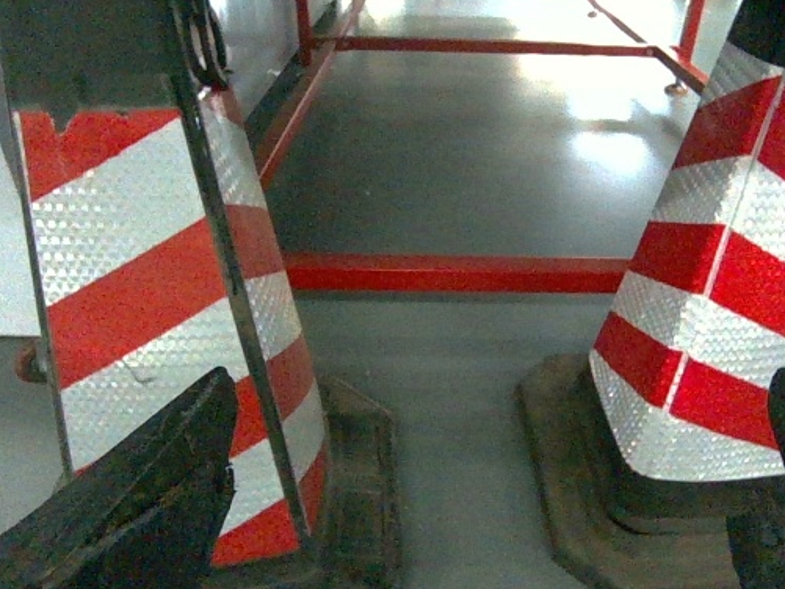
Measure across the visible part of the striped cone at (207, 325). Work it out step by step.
Physical size ≈ 18.8 cm
Endpoints: (52, 349), (295, 312)
Size in pixels = √((295 - 52)² + (349 - 312)²) = 246 px
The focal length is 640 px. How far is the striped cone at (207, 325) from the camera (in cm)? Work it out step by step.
Depth = focal length × physical size / size in pixels = 640 × 18.8 / 246 = 48.9 cm
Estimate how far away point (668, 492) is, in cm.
66.7
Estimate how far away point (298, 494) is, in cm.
56.0
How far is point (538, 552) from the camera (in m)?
0.696
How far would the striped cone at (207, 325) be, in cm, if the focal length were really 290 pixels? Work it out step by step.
Depth = focal length × physical size / size in pixels = 290 × 18.8 / 246 = 22.2 cm
